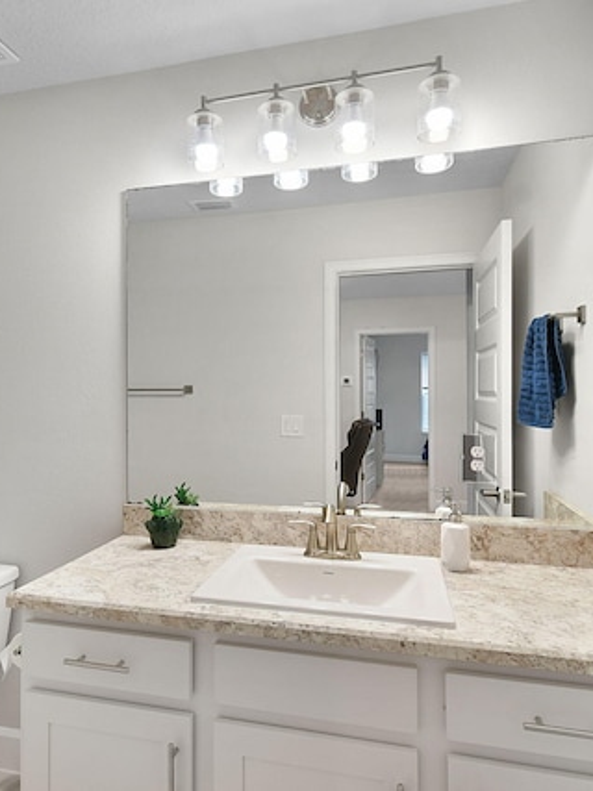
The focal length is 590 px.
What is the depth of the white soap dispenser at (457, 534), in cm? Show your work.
Edge pixels: (455, 504), (454, 572)
Physical span ≈ 17.9 cm
Span in pixels = √((455 - 454)² + (572 - 504)²) = 68 px
Distance = focal length · physical span / span in pixels = 590 · 17.9 / 68 = 155.3 cm
